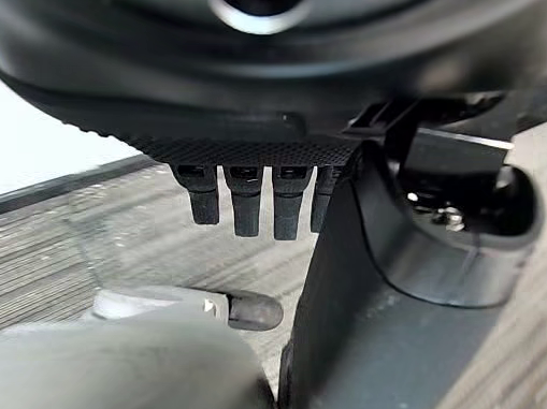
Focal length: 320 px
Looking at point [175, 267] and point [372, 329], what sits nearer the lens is point [372, 329].
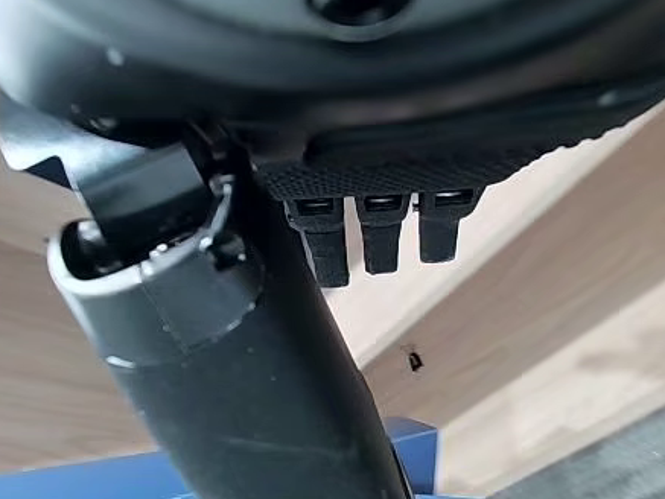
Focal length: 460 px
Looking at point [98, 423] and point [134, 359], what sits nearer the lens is point [134, 359].
